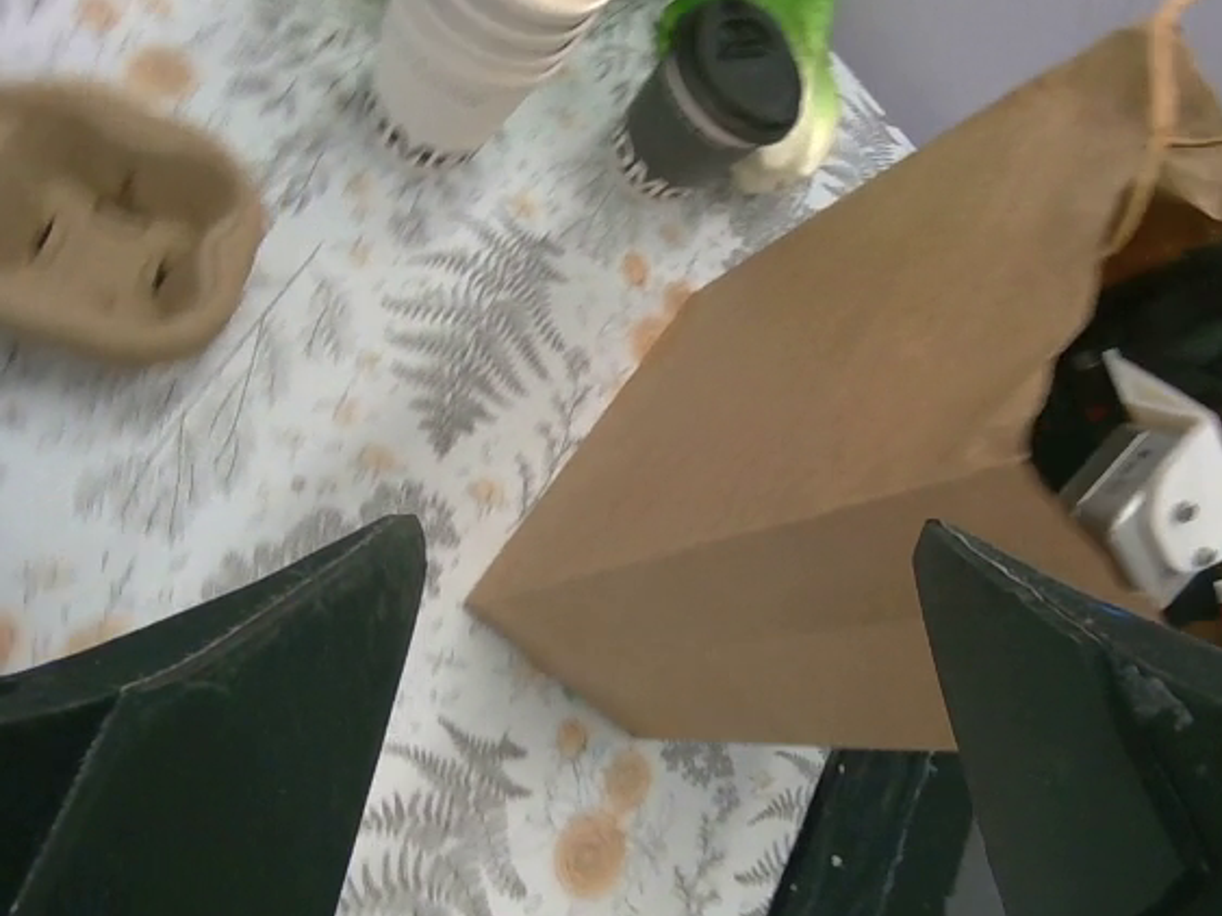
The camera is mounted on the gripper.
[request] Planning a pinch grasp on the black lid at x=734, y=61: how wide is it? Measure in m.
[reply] about 0.085 m
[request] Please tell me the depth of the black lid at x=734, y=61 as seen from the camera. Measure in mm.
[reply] about 473 mm
